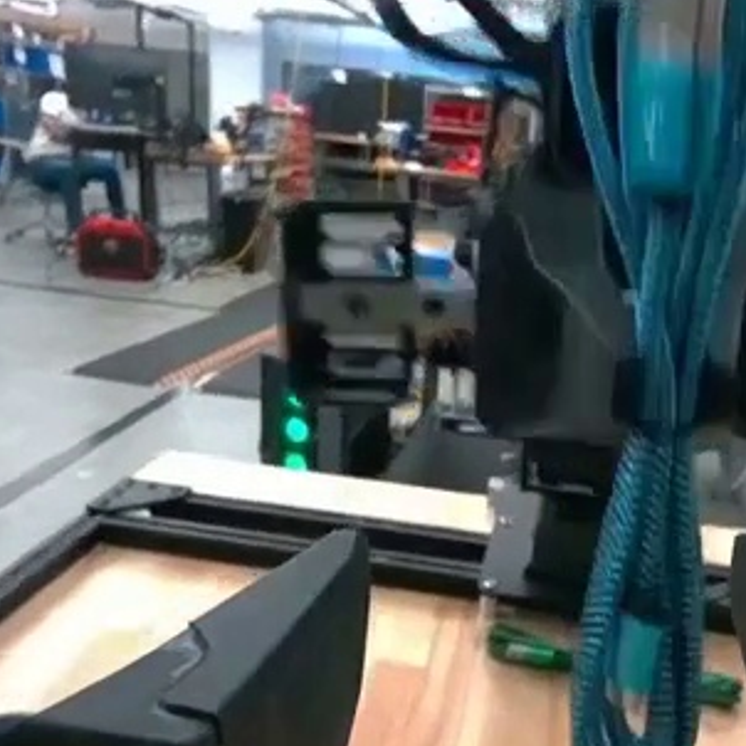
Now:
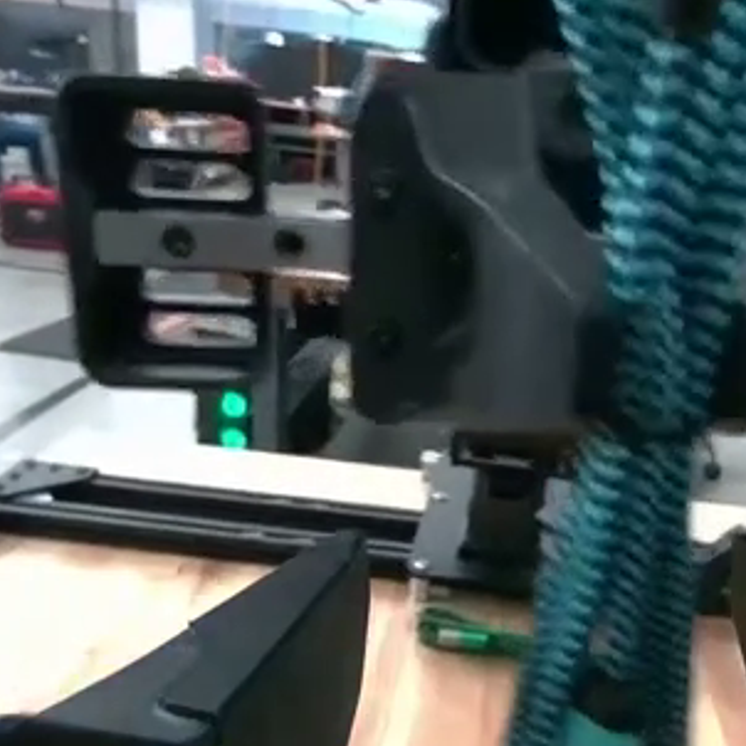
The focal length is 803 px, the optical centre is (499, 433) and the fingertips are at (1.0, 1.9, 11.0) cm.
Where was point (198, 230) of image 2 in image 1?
[372, 299]
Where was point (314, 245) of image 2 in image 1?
[451, 309]
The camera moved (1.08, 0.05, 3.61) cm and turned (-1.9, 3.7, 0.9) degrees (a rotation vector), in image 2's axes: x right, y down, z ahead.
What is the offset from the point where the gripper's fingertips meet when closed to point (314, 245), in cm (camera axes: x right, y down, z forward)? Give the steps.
Match in image 1: (451, 309)
Lens distortion: small
Corrected for the turn = (451, 309) rotated by (1.9, -3.7, -0.9) degrees = (396, 282)
Shift in x = 396 - 314 = 82 px
Pixels from centre = 396 - 499 = -103 px
Depth = (focal length * move right - pixels from centre * move ahead) / shift = (803 * 1.08 - (-103) * 3.61) / 82 = (867.24 - (-371.83)) / 82 = 1239.07 / 82 = 15.1 cm
Right of the camera = (x - centre x) * depth / focal length = (314 - 499) * 15.1 / 803 = -3.5 cm
Down from the camera = (y - centre y) * depth / focal length = (245 - 433) * 15.1 / 803 = -3.5 cm
From the fingertips = (right, down, depth) - fingertips = (-3.5, -3.5, 15.1) - (1.0, 1.9, 11.0) = (-4.5, -5.4, 4.1) cm
Would closing now pinch that exact spot? no
